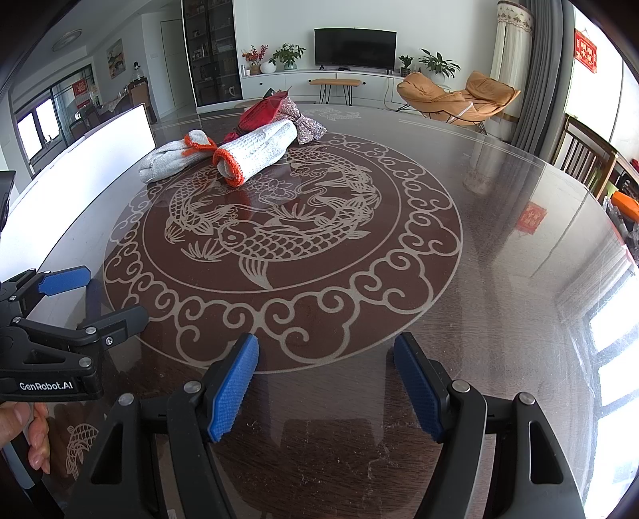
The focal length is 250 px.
So how far is pixel (365, 264) from pixel (469, 323)?
(1) 0.12 m (2) 0.05 m (3) 0.03 m (4) 0.08 m
Answer:
4
How far does the camera sit from pixel (365, 264)?
(1) 0.16 m (2) 0.07 m
Answer:
1
i need the depth for pixel (212, 153)
(1) 0.15 m (2) 0.51 m (3) 0.27 m (4) 0.08 m
Answer:
3
Estimate the real-world distance between pixel (374, 482) and pixel (427, 323).
(1) 0.22 m (2) 0.06 m (3) 0.09 m (4) 0.14 m
Answer:
3
What depth would a depth sensor at the camera report for pixel (427, 323)?
(1) 0.13 m (2) 0.05 m (3) 0.08 m (4) 0.03 m
Answer:
1
In this picture, how far from the camera is pixel (469, 323)?
(1) 0.07 m (2) 0.13 m
Answer:
2
